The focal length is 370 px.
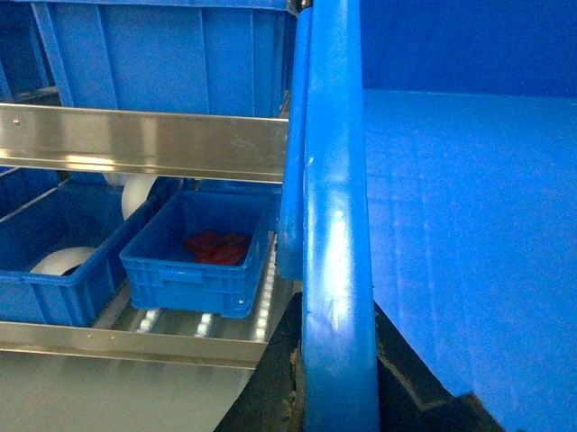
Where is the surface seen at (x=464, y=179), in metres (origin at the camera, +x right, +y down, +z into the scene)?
(0.129, -0.035, 0.281)

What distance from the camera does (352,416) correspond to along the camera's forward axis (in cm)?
6.4

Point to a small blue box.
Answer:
(194, 269)

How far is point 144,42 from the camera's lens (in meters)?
0.49

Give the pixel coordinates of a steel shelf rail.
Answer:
(144, 144)

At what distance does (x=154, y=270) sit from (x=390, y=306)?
0.76m

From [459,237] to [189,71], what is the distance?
0.42 metres

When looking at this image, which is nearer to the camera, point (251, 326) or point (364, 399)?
point (364, 399)

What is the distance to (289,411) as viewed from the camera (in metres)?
0.07

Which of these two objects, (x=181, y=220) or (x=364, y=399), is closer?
(x=364, y=399)

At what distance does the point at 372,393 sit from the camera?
0.297 feet

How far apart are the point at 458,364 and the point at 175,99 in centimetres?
48.8

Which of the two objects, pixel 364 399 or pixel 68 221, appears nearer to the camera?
pixel 364 399

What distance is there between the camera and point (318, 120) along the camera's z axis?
9.9 cm

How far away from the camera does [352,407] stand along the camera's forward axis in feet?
0.21

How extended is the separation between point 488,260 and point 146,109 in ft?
1.64

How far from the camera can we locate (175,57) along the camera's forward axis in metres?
0.49

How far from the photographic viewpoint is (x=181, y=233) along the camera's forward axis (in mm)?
1201

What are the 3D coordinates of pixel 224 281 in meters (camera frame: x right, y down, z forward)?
(-0.170, 0.136, 0.878)
